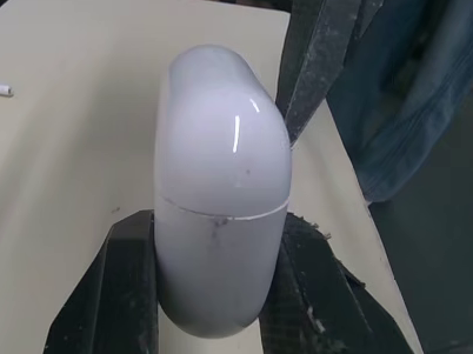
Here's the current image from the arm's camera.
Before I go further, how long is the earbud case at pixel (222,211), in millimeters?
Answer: 49 mm
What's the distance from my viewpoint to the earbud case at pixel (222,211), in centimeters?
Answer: 6.3 cm
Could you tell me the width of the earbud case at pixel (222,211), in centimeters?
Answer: 2.0 cm
